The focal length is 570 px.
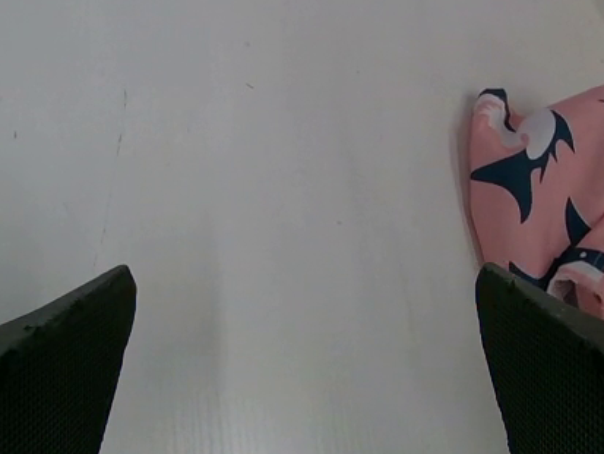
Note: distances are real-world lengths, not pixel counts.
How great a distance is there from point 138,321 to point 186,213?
0.056 meters

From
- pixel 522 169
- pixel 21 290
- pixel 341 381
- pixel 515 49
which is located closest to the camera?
pixel 21 290

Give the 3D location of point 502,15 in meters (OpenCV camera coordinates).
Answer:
(0.178, -0.188, 0.499)

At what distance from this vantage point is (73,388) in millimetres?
114

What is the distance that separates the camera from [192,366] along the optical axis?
0.245 meters

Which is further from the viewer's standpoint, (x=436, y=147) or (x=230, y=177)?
(x=436, y=147)

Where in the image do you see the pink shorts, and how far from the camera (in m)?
[574,217], 0.390 m

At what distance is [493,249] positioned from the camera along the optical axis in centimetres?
37.0

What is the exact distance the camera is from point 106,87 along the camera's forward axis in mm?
268

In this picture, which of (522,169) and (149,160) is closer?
(149,160)

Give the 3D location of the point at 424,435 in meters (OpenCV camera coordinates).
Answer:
(0.064, 0.108, 0.299)

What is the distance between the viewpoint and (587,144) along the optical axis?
1.277 feet

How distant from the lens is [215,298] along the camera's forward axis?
0.858ft

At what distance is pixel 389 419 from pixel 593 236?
196mm

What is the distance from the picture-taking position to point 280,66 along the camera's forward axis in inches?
13.05

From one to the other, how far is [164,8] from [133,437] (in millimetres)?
213

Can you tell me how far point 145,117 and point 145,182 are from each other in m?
0.034

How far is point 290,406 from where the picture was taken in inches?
10.37
